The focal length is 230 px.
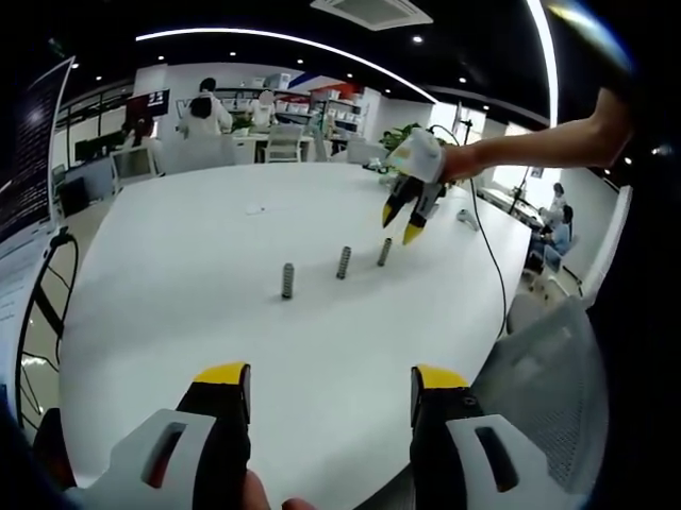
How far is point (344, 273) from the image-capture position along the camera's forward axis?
37.7cm

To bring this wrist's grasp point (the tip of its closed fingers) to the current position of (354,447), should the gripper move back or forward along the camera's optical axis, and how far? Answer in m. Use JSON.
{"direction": "forward", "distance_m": 0.050}

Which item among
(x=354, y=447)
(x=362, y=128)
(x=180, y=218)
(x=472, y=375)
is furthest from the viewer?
(x=362, y=128)

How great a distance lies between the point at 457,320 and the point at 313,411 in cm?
28.2

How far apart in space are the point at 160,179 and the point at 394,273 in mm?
1030

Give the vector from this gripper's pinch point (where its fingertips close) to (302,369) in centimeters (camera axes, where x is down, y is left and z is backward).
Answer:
(6.0, 4.0, -11.9)

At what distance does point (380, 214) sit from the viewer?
0.68 meters

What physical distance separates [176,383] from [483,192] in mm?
3742

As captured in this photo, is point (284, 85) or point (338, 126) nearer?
point (284, 85)

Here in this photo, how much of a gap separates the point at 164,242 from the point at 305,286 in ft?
1.07

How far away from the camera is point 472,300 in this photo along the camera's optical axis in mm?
395

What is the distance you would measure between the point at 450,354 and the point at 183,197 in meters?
0.80

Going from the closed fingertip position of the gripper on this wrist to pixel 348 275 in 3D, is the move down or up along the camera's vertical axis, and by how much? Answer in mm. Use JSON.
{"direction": "up", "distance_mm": 39}

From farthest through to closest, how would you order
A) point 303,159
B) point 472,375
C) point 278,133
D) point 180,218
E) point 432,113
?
1. point 432,113
2. point 303,159
3. point 278,133
4. point 180,218
5. point 472,375

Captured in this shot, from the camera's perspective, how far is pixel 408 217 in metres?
0.72

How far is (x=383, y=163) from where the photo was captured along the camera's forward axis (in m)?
1.36

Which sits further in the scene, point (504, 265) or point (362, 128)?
point (362, 128)

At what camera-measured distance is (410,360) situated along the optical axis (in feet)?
0.87

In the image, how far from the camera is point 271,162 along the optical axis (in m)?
2.77

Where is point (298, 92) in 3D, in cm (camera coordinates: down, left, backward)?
(-426.5, 90.0, -432.8)

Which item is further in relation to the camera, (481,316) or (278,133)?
(278,133)

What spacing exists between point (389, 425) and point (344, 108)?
666.3cm

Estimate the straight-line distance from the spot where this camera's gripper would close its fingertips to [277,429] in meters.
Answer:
0.13

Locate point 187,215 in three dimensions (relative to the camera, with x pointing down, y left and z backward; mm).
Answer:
(-129, 381, -483)

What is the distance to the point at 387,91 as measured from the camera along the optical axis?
545.2 cm

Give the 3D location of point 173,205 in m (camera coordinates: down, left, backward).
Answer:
(-0.174, 0.473, -0.522)

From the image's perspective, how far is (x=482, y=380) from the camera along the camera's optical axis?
25.6 centimetres
